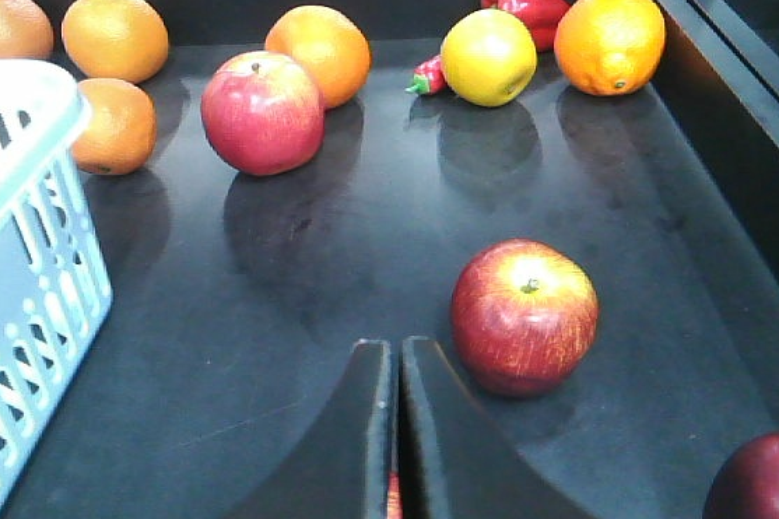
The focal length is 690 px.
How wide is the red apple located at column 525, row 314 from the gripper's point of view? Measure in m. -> 0.074
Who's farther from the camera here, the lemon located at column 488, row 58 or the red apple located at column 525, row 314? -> lemon
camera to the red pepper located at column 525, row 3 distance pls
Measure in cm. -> 69.6
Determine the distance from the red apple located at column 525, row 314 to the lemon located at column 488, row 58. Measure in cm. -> 31.6
